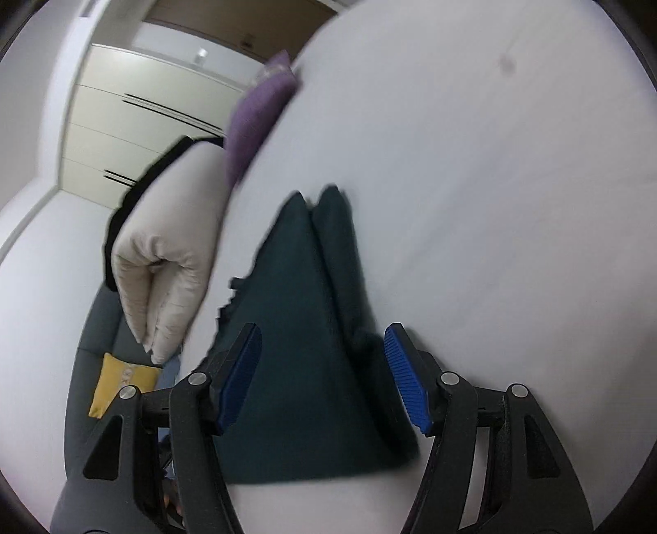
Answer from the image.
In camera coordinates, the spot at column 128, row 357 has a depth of 45.0 in.
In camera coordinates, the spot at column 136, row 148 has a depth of 75.9 in.
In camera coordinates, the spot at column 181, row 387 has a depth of 2.7 in.
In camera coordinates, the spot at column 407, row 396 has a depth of 3.3 in.
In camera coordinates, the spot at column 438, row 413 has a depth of 2.5 in.
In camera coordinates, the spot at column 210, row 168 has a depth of 36.6 in.
